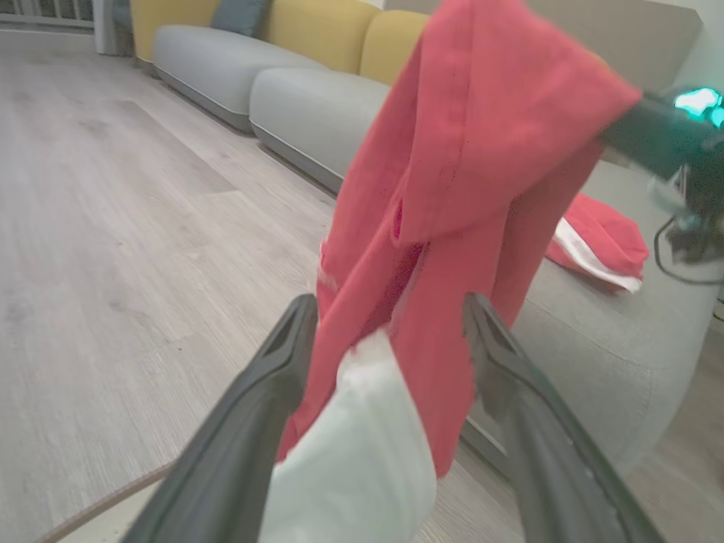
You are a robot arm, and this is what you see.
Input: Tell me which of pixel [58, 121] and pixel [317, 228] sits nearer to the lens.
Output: pixel [317, 228]
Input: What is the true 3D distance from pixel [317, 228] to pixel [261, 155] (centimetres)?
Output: 68.2
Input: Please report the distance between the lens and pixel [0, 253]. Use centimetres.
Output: 91.5
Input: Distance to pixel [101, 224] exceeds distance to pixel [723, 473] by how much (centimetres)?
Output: 41.6
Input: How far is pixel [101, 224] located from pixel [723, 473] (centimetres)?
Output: 162.6
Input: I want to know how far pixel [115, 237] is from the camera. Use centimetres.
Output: 104.4
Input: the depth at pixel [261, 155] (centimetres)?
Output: 172.1
